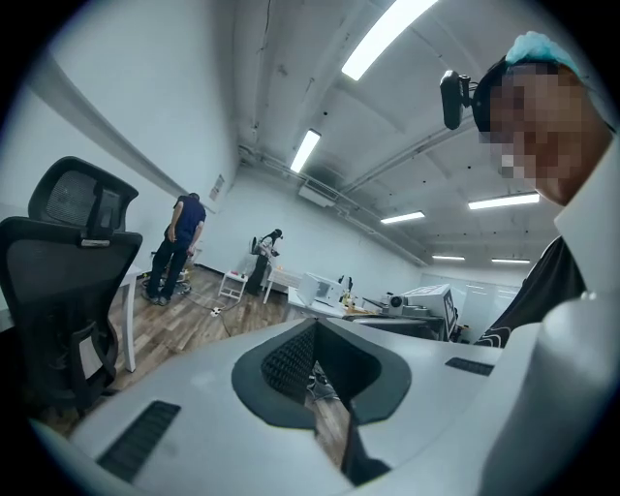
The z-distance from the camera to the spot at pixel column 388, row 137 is 6 feet.
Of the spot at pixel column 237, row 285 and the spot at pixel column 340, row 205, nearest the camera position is the spot at pixel column 237, row 285.
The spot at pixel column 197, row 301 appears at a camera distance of 6 feet.
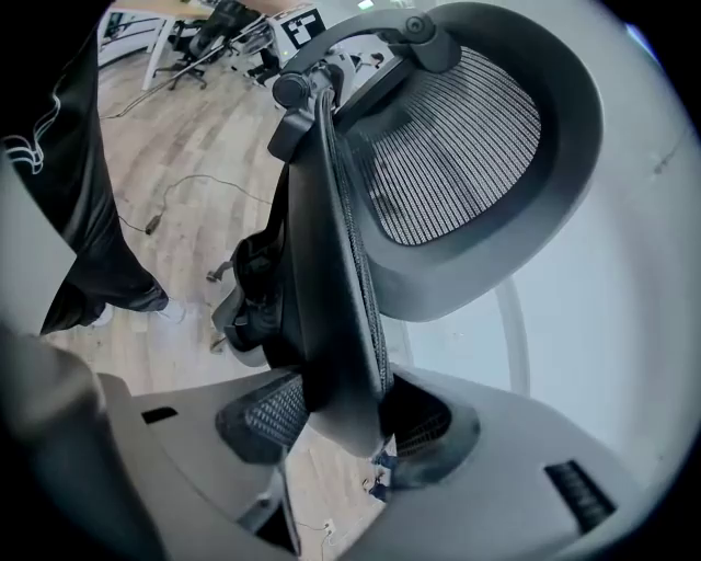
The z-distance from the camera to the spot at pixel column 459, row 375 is 4 feet.
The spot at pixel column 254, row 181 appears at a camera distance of 4 feet.
